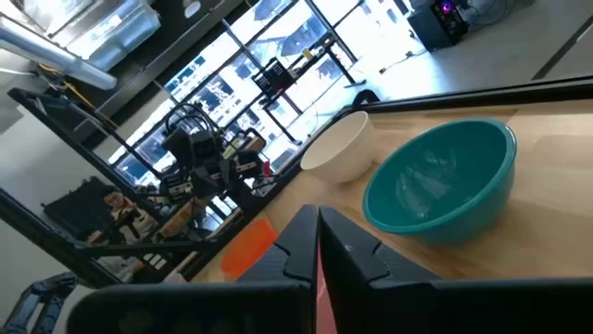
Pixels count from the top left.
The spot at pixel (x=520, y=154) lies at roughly 0.314 m from the camera.
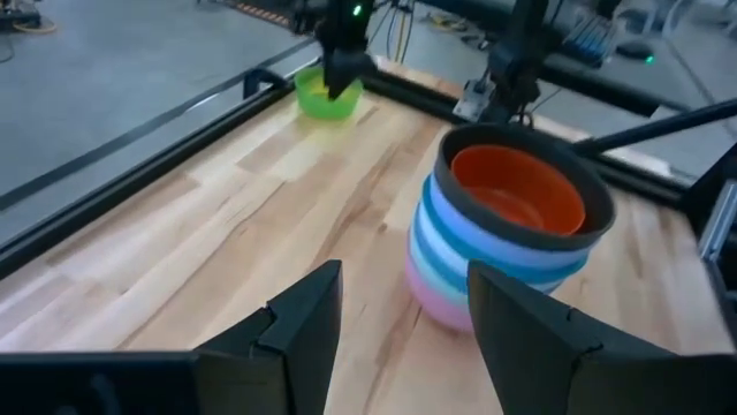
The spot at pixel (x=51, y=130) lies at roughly 1.755 m from the camera.
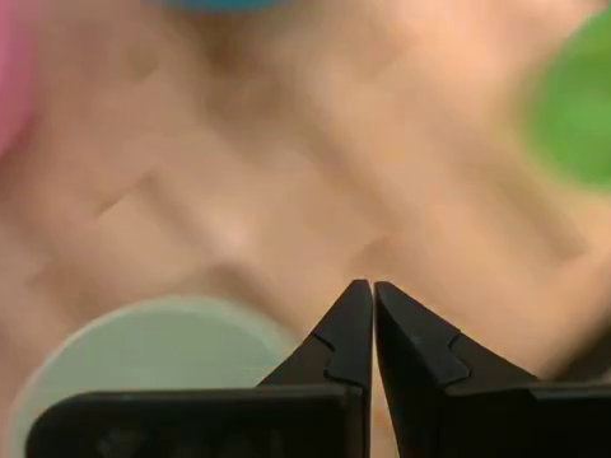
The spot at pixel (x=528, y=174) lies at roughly 0.259 m from the camera.
